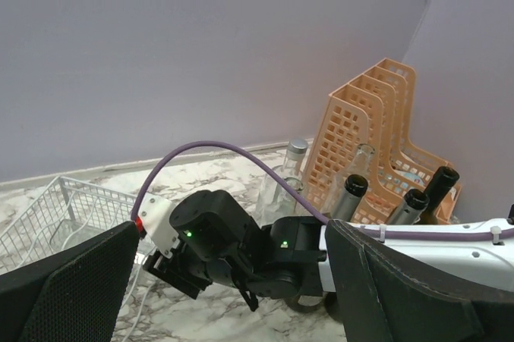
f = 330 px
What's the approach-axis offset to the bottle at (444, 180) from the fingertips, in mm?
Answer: The bottle at (444, 180): 216 mm.
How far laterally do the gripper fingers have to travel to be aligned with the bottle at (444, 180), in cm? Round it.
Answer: Something like 28 cm to the right.
